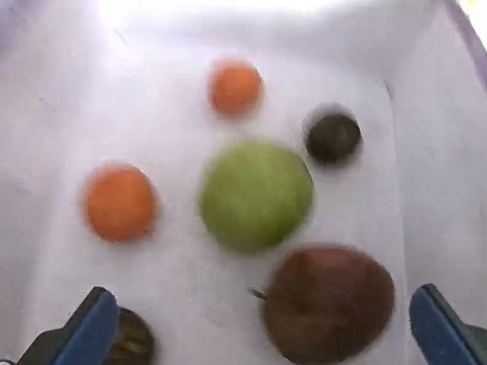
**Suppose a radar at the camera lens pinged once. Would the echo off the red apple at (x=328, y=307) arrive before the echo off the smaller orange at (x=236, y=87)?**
Yes

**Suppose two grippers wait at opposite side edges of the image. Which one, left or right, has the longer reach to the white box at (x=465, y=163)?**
Left

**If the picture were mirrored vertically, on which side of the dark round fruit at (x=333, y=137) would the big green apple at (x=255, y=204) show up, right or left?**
Left

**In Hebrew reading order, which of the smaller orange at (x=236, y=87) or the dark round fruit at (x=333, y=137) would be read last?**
The smaller orange

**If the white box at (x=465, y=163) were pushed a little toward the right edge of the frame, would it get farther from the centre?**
Yes

